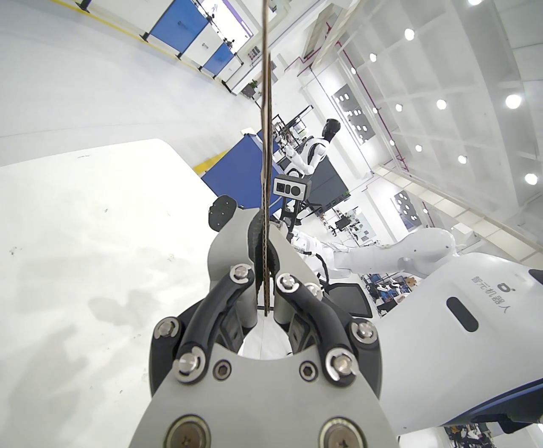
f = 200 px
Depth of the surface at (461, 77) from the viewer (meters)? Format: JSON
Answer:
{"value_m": 3.0}
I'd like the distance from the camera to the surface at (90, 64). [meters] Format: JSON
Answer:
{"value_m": 1.7}
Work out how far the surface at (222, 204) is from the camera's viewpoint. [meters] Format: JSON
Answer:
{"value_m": 0.3}
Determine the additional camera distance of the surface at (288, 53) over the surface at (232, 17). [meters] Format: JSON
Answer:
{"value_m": 1.4}
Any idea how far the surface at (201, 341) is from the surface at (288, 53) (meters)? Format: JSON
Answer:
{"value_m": 8.0}
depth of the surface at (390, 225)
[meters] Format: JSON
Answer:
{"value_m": 6.4}
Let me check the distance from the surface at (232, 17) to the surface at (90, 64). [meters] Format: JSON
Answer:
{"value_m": 4.5}
